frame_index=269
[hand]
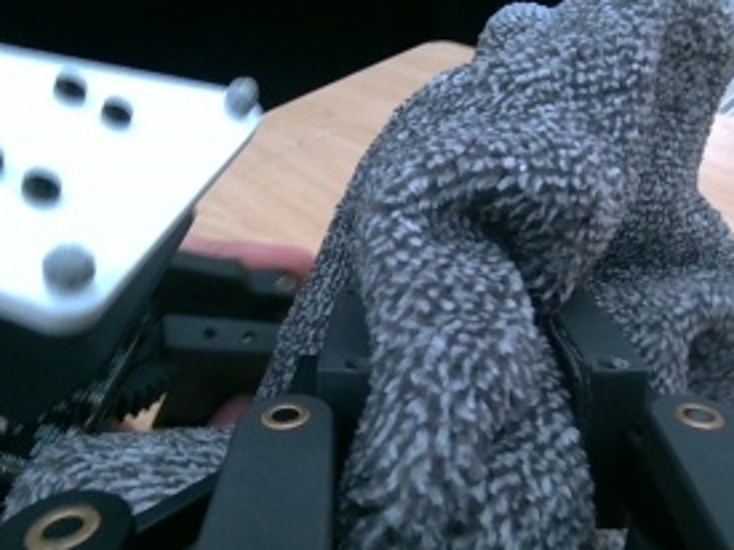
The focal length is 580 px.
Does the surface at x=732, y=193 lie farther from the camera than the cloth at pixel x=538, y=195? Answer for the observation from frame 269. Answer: yep
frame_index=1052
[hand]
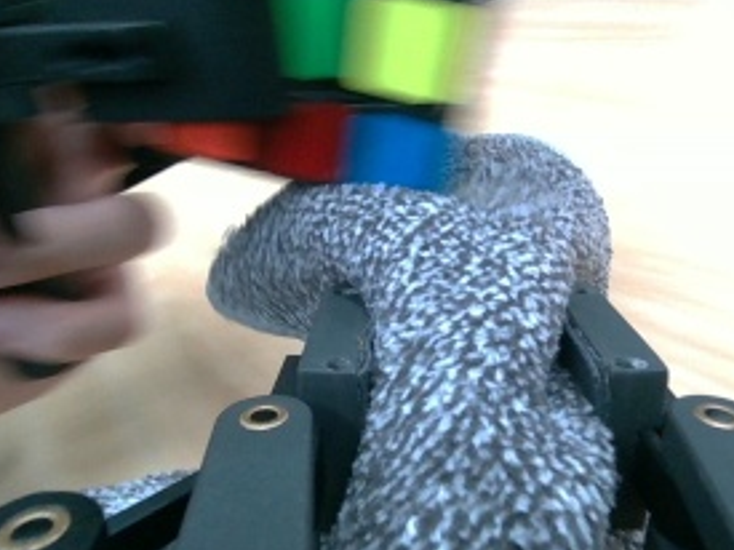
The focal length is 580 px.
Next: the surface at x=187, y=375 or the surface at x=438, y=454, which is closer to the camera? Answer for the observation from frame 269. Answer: surface at x=438, y=454
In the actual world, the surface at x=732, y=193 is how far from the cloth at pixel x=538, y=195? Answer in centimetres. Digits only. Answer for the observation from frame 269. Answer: 36.7
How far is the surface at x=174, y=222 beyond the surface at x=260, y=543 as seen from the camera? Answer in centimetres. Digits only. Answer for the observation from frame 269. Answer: 4.0
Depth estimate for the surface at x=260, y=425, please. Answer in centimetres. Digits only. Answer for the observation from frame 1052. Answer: 7.0
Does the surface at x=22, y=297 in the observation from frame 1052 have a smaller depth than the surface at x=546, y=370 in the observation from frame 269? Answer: nope
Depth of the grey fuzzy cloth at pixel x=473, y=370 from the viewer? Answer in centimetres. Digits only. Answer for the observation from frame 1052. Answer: 6.8
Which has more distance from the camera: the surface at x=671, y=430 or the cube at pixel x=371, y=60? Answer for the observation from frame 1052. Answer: cube at pixel x=371, y=60
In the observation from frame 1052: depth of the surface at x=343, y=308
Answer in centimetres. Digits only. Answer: 9.5
